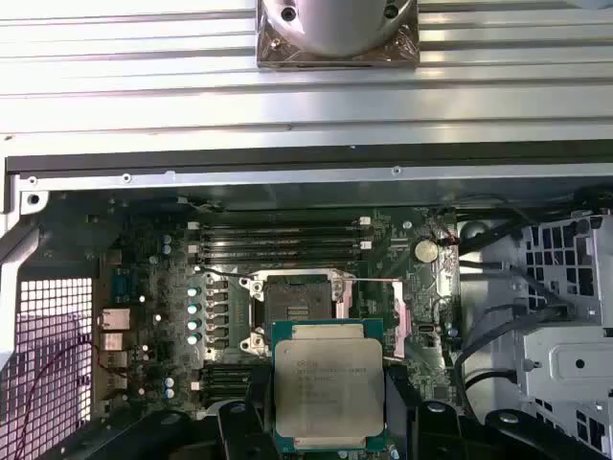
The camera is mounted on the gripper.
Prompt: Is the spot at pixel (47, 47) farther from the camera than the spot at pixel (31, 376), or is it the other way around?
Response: spot at pixel (47, 47)

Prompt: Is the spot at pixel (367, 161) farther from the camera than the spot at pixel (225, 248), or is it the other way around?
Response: spot at pixel (225, 248)

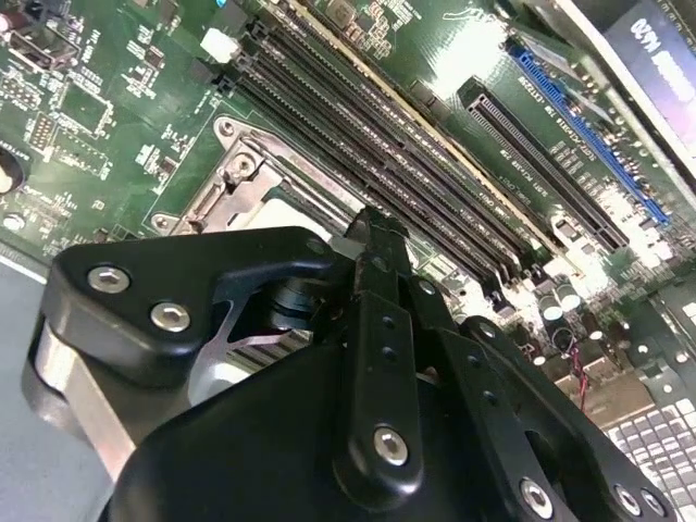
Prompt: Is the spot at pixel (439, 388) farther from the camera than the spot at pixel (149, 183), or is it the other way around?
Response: spot at pixel (149, 183)

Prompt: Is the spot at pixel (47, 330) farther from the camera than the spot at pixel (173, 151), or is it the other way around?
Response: spot at pixel (173, 151)

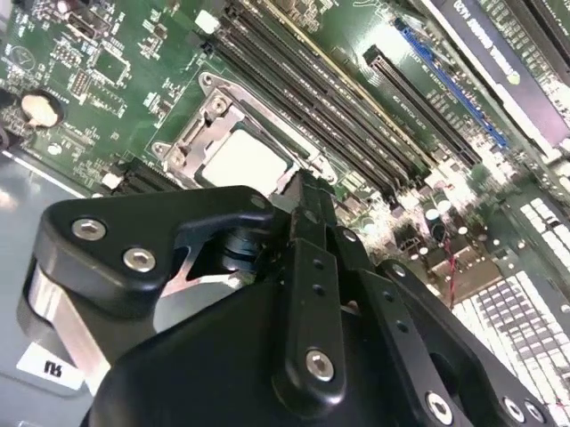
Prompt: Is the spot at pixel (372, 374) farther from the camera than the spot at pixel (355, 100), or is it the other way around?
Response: spot at pixel (355, 100)

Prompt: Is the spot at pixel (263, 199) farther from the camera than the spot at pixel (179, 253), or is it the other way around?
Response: spot at pixel (263, 199)

